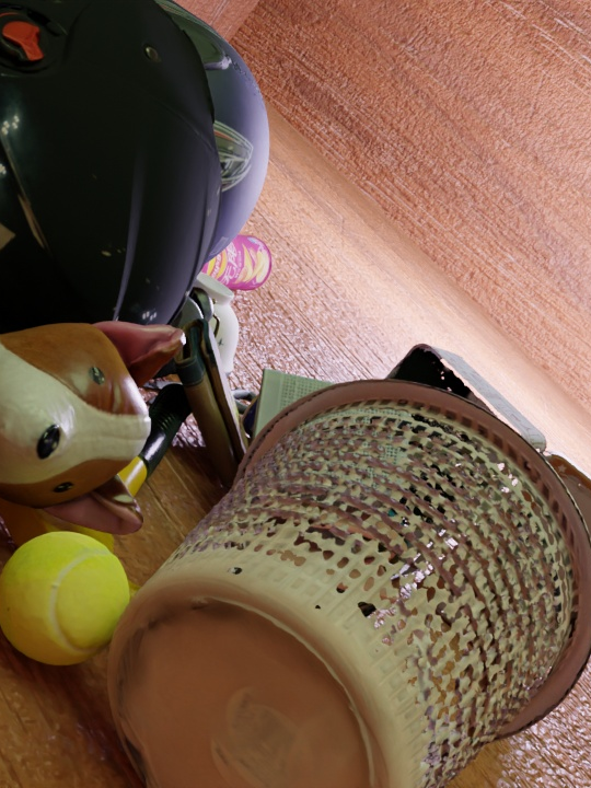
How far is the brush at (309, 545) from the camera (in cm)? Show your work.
Opposite edges: (202, 524), (429, 569)
Real span across the view ≈ 16.7 cm
Apparent span = √((429 - 202)² + (569 - 524)²) = 231 px
Focal length ≈ 1000 px
Distance = focal length · real span / apparent span = 1000 · 16.7 / 231 = 72.3 cm
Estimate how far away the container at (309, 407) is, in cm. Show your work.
Opposite edges: (231, 490), (408, 385)
Real span across the view ≈ 15.3 cm
Apparent span = √((408 - 231)² + (490 - 385)²) = 206 px
Distance = focal length · real span / apparent span = 1000 · 15.3 / 206 = 74.3 cm
